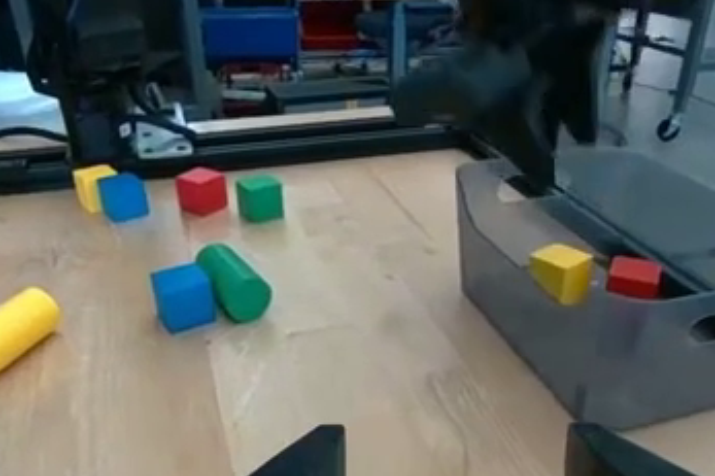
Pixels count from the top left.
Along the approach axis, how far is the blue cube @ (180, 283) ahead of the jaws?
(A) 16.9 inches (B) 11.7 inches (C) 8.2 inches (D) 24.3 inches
(B)
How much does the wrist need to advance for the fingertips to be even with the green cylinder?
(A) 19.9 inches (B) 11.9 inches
(B)
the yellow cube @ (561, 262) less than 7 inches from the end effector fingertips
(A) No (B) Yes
(A)
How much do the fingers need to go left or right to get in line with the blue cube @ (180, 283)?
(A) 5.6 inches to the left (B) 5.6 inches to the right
(A)
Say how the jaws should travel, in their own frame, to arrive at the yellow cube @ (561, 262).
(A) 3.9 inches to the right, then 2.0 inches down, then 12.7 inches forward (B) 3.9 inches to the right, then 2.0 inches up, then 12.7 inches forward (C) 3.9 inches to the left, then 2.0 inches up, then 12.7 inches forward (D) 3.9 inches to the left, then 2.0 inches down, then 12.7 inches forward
(A)
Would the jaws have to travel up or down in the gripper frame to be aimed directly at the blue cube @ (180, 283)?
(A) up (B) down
(B)
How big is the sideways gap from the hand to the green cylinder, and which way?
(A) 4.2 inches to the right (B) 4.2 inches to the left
(B)
